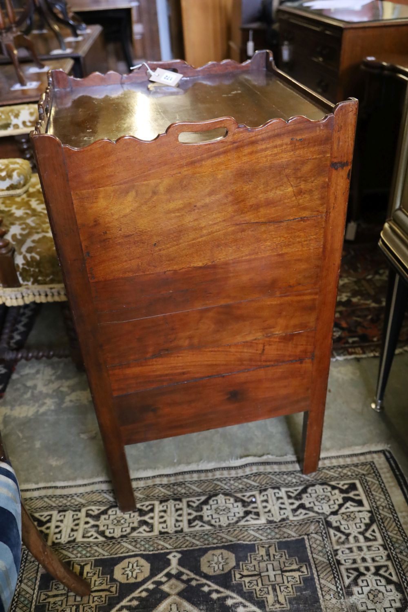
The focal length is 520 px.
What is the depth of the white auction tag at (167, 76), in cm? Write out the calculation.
Opposite edges: (149, 72), (180, 80)
Real span ≈ 10.0 cm
Span in the image = √((180 − 149)² + (80 − 72)²) = 32 px
Distance = focal length × real span / span in the image = 520 × 10.0 / 32 = 162.5 cm
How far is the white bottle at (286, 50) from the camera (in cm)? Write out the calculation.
Opposite edges: (285, 40), (285, 63)
Real span ≈ 13.7 cm
Span in the image = 63 − 40 = 23 px
Distance = focal length × real span / span in the image = 520 × 13.7 / 23 = 309.7 cm
